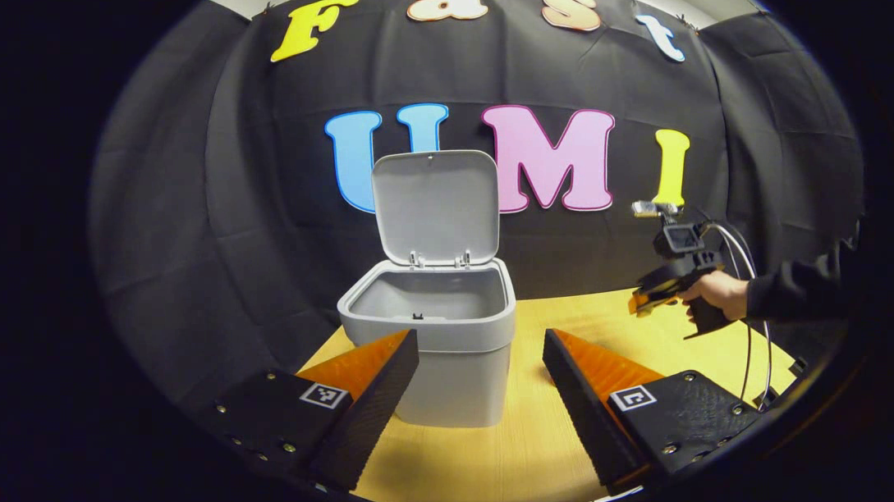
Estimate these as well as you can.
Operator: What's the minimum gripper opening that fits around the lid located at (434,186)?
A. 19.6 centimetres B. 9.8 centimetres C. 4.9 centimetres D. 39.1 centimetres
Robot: A.
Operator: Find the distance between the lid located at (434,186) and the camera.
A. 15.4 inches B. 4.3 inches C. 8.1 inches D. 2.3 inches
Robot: A.
